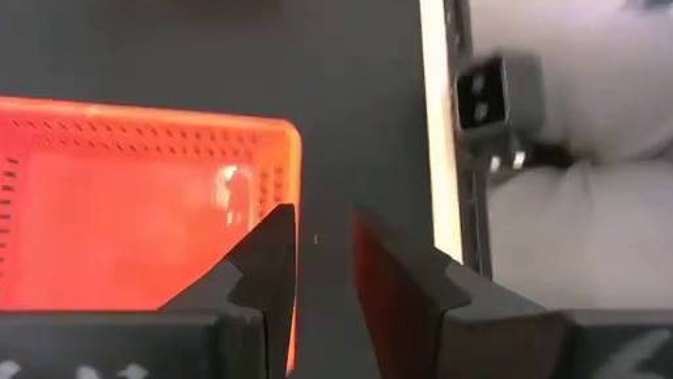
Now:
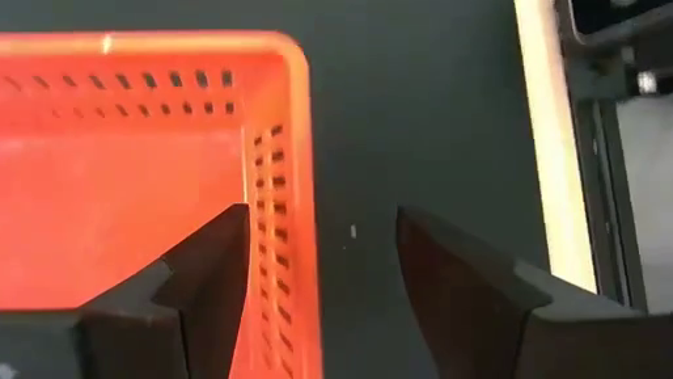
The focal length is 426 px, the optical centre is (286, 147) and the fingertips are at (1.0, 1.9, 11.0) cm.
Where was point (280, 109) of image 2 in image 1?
[282, 160]
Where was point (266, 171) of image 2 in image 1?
[268, 193]
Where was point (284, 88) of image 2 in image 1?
[286, 149]
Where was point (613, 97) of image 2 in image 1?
[482, 169]
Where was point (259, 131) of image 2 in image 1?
[265, 170]
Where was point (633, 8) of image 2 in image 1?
[484, 120]
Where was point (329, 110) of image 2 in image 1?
[307, 160]
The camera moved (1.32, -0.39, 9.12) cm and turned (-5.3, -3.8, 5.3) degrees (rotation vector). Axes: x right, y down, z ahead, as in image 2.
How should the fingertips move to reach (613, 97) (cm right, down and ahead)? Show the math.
In image 1: (482, 169)
Lens distortion: small
With the camera's turn undone = (482, 169) rotated by (5.3, 3.8, -5.3) degrees = (517, 109)
Shift in x = 517 - 613 = -96 px
Pixels from centre = 517 - 286 = 231 px
Depth = (focal length · move right - pixels from centre · move ahead) / shift = (426 · 1.32 - 231 · 9.12) / (-96) = (562.32 - 2106.72) / (-96) = -1544.4 / (-96) = 16.1 cm
Right of the camera ≈ 12.6 cm
Down from the camera ≈ -1.9 cm
From the fingertips = (right, down, depth) - fingertips = (12.6, -1.9, 16.1) - (1.0, 1.9, 11.0) = (11.6, -3.8, 5.1) cm
Between the fingers? no
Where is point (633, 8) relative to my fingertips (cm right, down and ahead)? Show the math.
In image 1: (484, 120)
Lens distortion: small
With the camera's turn undone = (484, 120) rotated by (5.3, 3.8, -5.3) degrees = (517, 58)
Shift in x = 517 - 633 = -116 px
Pixels from centre = 517 - 286 = 231 px
Depth = (focal length · move right - pixels from centre · move ahead) / shift = (426 · 1.32 - 231 · 9.12) / (-116) = (562.32 - 2106.72) / (-116) = -1544.4 / (-116) = 13.3 cm
Right of the camera ≈ 11.0 cm
Down from the camera ≈ -4.4 cm
From the fingertips = (right, down, depth) - fingertips = (11.0, -4.4, 13.3) - (1.0, 1.9, 11.0) = (10.0, -6.3, 2.3) cm
Between the fingers? no
